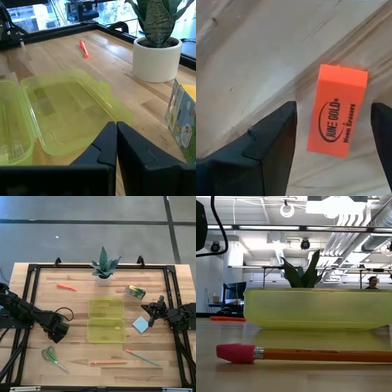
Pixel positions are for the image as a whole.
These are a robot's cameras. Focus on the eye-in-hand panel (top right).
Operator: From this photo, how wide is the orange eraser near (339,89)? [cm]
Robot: Around 2.0 centimeters.
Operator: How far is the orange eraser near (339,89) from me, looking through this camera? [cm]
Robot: Around 10.2 centimeters.
